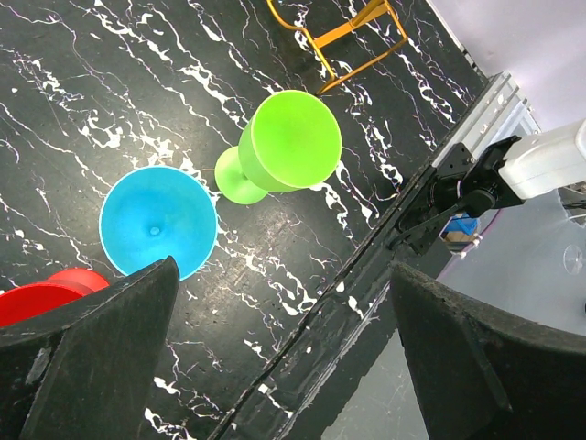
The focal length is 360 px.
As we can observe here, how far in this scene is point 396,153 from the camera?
0.546m

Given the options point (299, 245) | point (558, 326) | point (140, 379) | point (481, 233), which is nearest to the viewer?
point (140, 379)

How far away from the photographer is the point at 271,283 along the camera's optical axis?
1.500 feet

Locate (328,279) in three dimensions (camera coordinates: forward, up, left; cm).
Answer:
(48.9, -7.7, -5.7)

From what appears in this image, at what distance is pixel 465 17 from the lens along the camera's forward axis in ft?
2.010

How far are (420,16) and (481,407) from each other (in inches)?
25.77

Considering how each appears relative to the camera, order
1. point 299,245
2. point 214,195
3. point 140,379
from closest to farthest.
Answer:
point 140,379 < point 214,195 < point 299,245

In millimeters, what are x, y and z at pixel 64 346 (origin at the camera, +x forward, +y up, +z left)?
(74, -26, 46)

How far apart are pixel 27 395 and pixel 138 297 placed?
0.047m

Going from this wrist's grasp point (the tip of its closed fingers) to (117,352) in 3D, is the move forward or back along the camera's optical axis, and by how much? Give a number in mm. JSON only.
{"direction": "back", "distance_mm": 52}

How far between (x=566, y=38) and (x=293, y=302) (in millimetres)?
584

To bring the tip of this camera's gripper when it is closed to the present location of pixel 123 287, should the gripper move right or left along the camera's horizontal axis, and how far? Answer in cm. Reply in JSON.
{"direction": "left", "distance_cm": 4.7}

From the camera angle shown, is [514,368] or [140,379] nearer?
[514,368]

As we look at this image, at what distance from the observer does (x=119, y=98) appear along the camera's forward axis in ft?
1.310

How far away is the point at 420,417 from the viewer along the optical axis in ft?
1.761

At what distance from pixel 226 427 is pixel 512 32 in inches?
29.05

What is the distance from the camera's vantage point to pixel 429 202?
1.814 ft

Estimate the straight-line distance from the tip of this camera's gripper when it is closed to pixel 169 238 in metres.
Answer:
0.235

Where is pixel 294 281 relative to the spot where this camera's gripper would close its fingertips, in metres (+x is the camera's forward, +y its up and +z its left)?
(0.320, -0.058, -0.012)

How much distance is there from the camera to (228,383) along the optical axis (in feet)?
1.407

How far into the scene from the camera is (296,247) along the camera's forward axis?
47.3 centimetres

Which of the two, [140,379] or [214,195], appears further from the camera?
[214,195]

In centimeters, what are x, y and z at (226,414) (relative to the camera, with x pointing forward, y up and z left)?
(42.6, -23.0, 7.1)

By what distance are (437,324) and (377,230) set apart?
43.3 centimetres

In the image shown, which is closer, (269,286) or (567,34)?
(269,286)

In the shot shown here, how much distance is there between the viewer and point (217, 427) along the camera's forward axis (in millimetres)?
421

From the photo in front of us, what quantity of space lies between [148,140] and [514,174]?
0.424m
